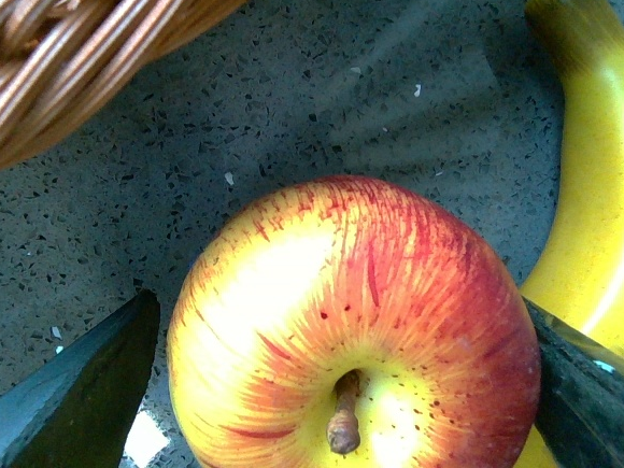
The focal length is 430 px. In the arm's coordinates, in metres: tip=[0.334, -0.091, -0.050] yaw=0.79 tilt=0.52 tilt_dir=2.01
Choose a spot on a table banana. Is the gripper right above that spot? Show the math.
Table banana: pixel (581, 280)
Where the gripper would land: (327, 305)
Error right in the picture: about 0.068 m
Error up in the picture: about 0.005 m
Picture right, in the arm's axes = (cos(yaw), sin(yaw)) = (cos(0.79), sin(0.79)) = (0.704, 0.710)
Picture up, in the arm's axes = (-sin(yaw), cos(yaw)) = (-0.710, 0.704)
Move = error right * picture right + error up * picture up = 0.068 * (0.704, 0.710) + 0.005 * (-0.710, 0.704) = (0.044, 0.052) m
Goal = tip + move = (0.334, -0.091) + (0.044, 0.052) = (0.378, -0.039) m
Distance to move = sqrt(0.044^2 + 0.052^2) = 0.068 m
Lined up (within 0.02 m)? 0.068 >= 0.02, so no
